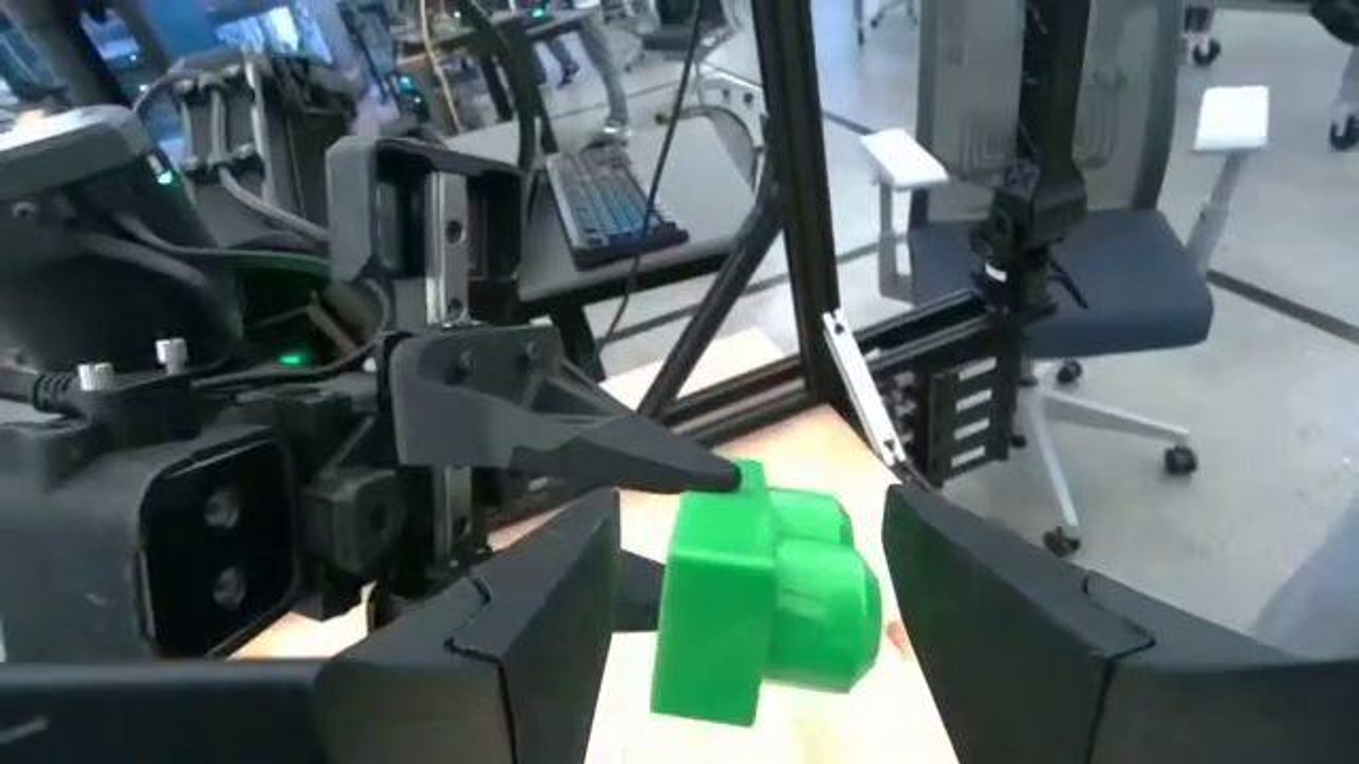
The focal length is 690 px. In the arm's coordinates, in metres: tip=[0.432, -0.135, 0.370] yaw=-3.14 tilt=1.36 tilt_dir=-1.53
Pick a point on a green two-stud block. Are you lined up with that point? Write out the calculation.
Green two-stud block: pixel (767, 595)
Spot straight below the gripper: (770, 612)
Offset right in the picture ≈ 0.000 m
Offset up in the picture ≈ 0.003 m
Picture right, in the arm's axes = (cos(yaw), sin(yaw)) = (cos(-3.14), sin(-3.14)) = (-1.000, -0.002)
Picture up, in the arm's axes = (-sin(yaw), cos(yaw)) = (0.002, -1.000)
Move = offset right × picture right + offset up × picture up = 0.000 × (-1.000, -0.002) + 0.003 × (0.002, -1.000) = (0.000, -0.003) m
Target = tip + move = (0.432, -0.135) + (0.000, -0.003) = (0.432, -0.138) m
Distance to move = √(0.000² + (-0.003)²) = 0.003 m
Lined up (within 0.02 m)? 0.003 < 0.02, so yes
